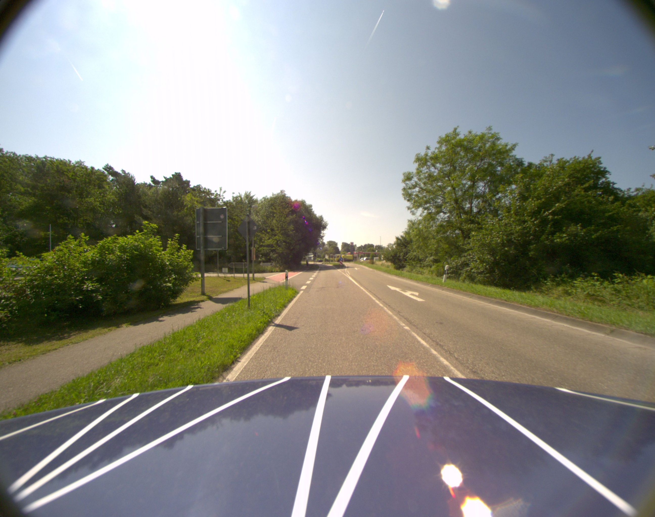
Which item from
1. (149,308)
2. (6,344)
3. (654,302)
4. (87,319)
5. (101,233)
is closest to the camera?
(6,344)

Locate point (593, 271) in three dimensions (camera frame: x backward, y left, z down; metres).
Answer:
(-10.84, -12.47, 0.48)

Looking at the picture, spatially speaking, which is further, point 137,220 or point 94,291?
point 137,220

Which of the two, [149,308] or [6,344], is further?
[149,308]

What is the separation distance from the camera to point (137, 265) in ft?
25.6

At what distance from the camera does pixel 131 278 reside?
7801 millimetres

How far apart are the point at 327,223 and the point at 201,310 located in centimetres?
4027

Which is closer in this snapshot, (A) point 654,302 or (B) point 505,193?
(A) point 654,302

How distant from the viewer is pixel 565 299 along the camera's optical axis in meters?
8.29

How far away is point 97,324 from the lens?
23.8 feet

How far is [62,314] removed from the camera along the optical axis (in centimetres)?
717

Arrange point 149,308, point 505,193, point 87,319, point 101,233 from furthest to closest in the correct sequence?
point 101,233, point 505,193, point 149,308, point 87,319

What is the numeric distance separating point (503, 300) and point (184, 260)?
12.0 meters

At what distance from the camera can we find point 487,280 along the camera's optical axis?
37.3 feet

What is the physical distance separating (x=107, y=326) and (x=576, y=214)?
2167 centimetres

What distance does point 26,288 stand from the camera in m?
6.33

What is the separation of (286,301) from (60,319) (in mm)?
6162

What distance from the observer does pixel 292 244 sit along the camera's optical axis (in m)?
38.2

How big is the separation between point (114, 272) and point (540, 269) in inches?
657

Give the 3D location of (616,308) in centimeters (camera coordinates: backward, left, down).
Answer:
(-674, -843, 137)

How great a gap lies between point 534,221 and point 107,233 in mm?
40348

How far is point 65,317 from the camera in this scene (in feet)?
23.5

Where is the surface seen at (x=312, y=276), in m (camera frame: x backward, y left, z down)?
(-22.00, 1.54, 1.50)
